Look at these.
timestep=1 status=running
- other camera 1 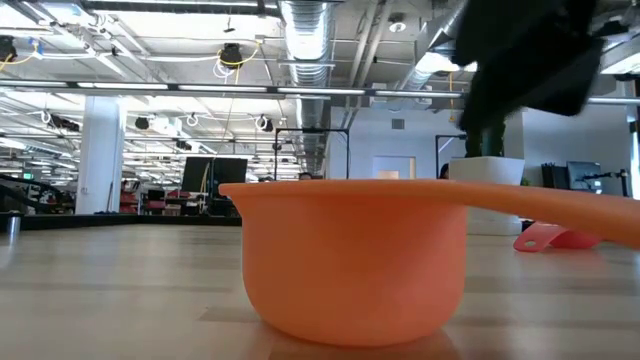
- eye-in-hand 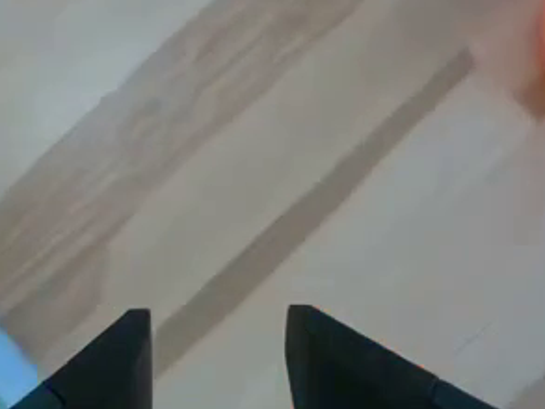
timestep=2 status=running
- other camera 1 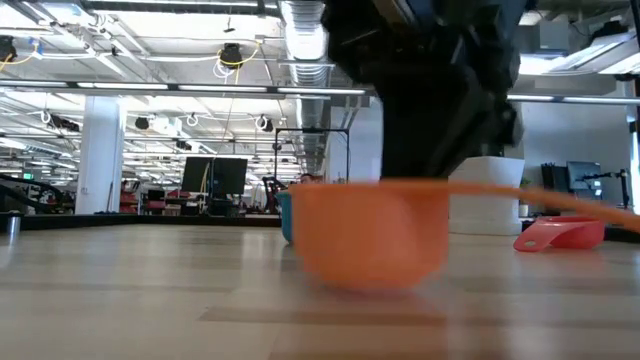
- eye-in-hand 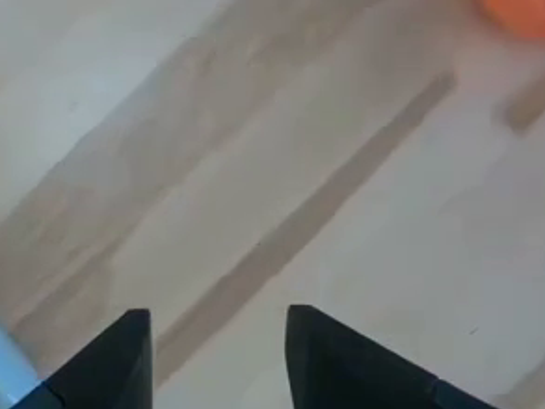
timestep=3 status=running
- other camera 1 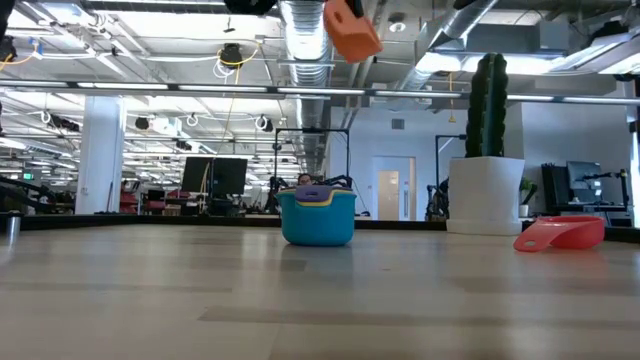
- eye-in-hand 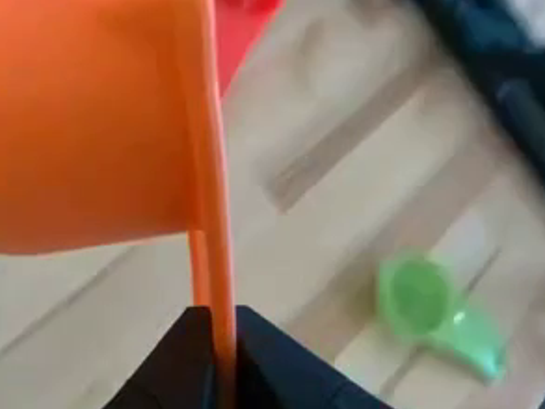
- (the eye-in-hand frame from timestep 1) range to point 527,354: 12.0 inches
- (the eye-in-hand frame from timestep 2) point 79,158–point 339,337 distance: 9.2 inches
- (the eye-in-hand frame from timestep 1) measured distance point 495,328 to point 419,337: 1.4 inches
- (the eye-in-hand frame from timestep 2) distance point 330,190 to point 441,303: 3.1 inches
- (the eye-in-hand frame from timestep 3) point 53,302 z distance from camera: 11.6 inches
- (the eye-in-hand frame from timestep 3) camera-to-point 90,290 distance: 12.1 inches
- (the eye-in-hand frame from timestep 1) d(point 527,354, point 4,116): 10.8 inches
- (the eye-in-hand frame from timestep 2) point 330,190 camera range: 12.2 inches
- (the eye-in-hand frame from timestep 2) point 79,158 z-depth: 11.6 inches
